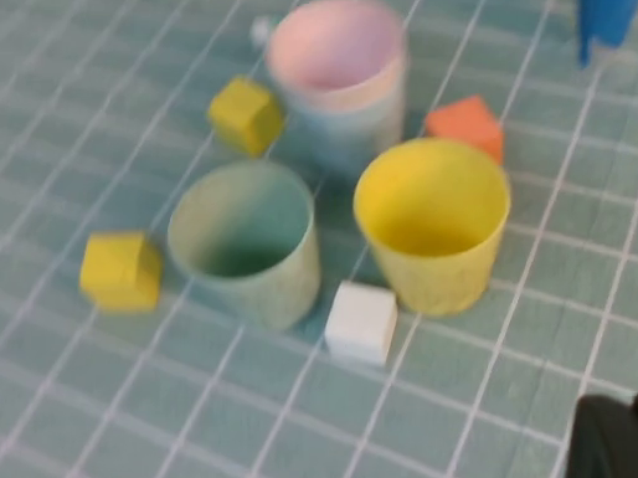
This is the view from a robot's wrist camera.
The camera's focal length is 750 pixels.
(1) The spot at x=585, y=414 is it farther from camera than the spot at x=5, y=301? Return a boolean.
Solution: false
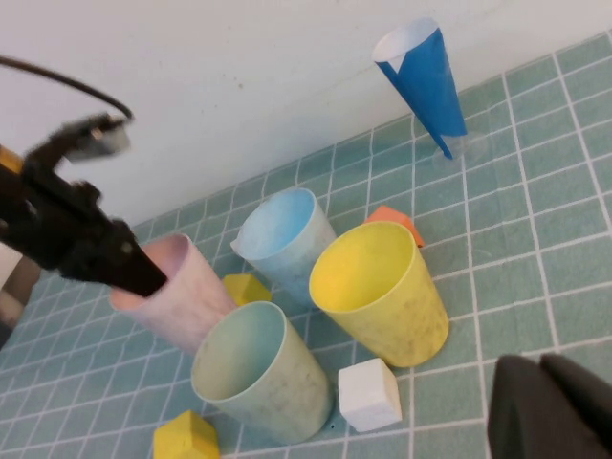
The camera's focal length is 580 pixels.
(2) The spot at x=35, y=115 is it farther from camera than the spot at x=268, y=363? Return a boolean.
Solution: true
